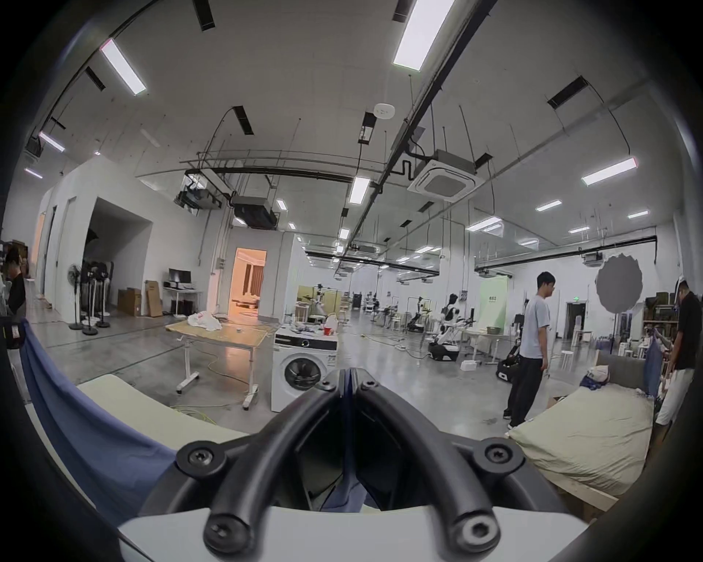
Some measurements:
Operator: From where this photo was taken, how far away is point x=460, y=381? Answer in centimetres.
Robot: roughly 302.6 cm
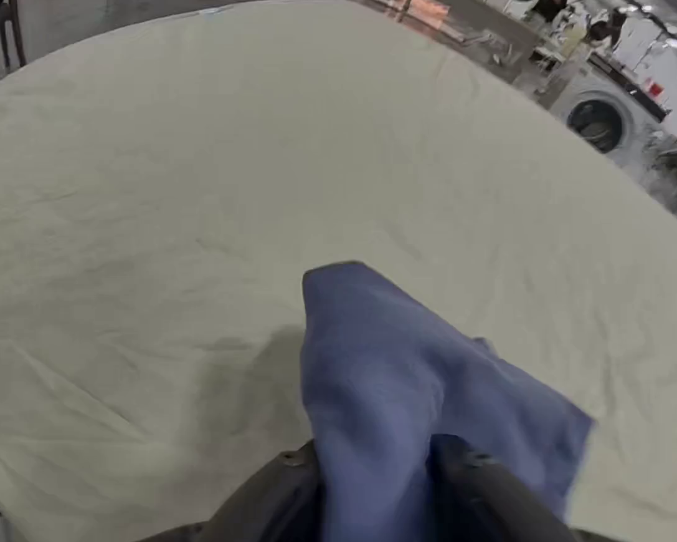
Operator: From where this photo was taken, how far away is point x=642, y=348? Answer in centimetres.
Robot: roughly 31.8 cm
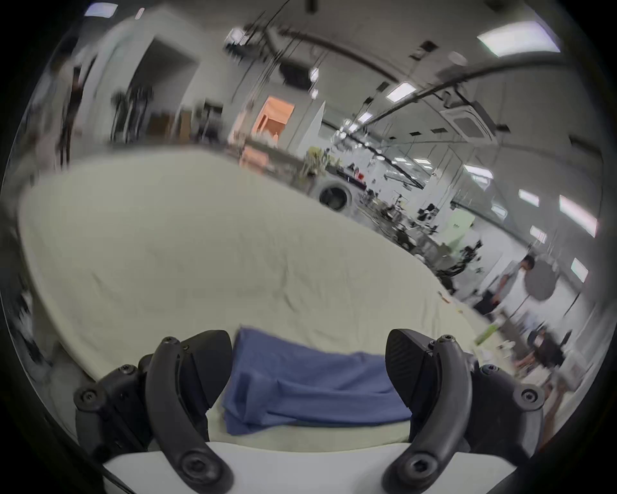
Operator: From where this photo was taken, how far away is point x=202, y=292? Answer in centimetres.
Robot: roughly 23.9 cm
